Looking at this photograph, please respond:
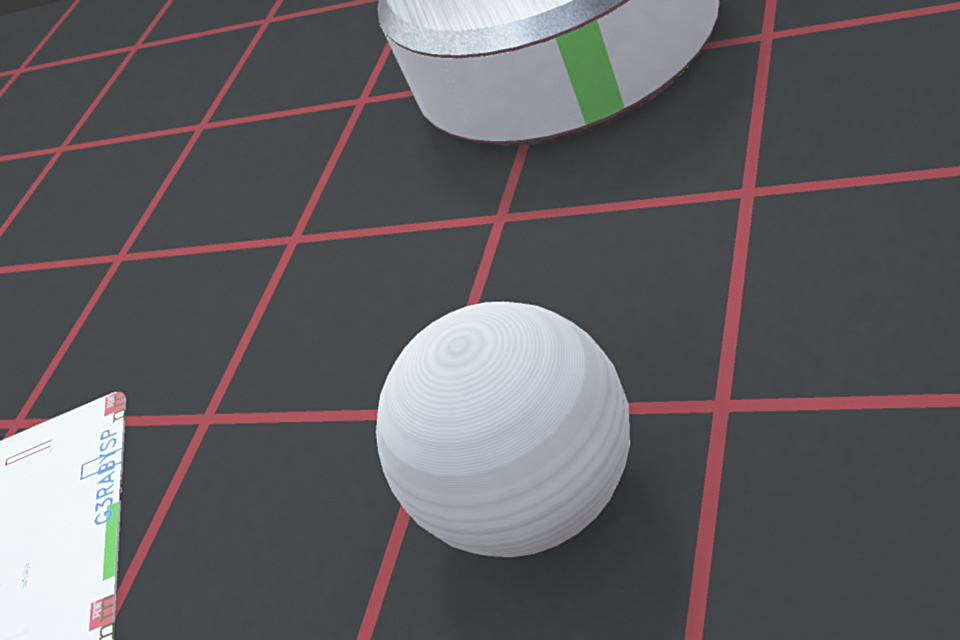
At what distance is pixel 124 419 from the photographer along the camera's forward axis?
25.9cm

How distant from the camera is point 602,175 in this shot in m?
0.259

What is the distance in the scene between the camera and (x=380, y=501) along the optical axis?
214 millimetres

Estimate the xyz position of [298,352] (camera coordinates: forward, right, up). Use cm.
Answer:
(25.4, -4.2, -0.7)

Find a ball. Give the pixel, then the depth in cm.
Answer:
(503,429), 16.6 cm

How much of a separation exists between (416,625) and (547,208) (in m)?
0.107

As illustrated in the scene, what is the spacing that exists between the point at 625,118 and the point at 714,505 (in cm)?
11.7

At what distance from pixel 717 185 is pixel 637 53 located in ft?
0.130

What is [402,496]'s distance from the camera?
0.178 meters

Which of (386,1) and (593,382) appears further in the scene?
(386,1)

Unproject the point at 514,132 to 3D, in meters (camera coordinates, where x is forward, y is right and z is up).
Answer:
(0.270, 0.008, 0.046)

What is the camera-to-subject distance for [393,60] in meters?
0.332

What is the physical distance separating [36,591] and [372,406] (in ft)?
0.260

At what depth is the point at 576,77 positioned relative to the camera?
0.845 ft

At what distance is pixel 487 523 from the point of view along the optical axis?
0.559ft

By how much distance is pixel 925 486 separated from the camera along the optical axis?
0.176 metres

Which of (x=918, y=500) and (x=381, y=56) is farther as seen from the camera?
(x=381, y=56)

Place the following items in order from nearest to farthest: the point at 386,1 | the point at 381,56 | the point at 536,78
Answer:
1. the point at 536,78
2. the point at 386,1
3. the point at 381,56
